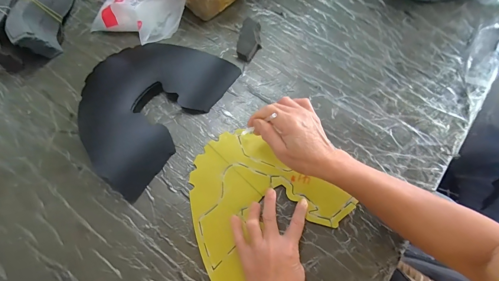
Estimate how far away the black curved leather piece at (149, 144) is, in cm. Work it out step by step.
Opposite edges: (215, 55), (108, 184)
Real size ≈ 27.6 cm
Apparent size = √((215 − 108)² + (184 − 55)²) = 168 px
Focal length ≈ 270 px
Distance = focal length × real size ÷ apparent size = 270 × 27.6 ÷ 168 = 44.4 cm
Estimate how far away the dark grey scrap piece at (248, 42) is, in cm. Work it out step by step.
Opposite edges: (255, 20), (244, 61)
Real size ≈ 7.8 cm
Apparent size = √((255 − 244)² + (61 − 20)²) = 42 px
Distance = focal length × real size ÷ apparent size = 270 × 7.8 ÷ 42 = 50.1 cm
